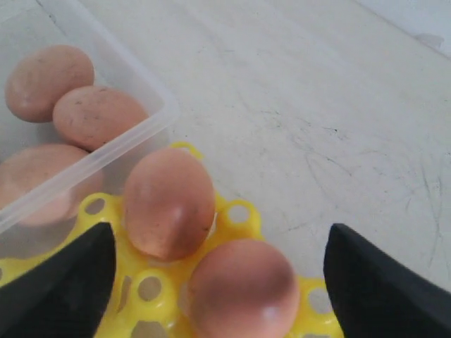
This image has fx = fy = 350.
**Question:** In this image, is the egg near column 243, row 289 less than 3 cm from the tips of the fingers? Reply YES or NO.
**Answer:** YES.

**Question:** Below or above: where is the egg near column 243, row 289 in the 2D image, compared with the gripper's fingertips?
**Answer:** Below.

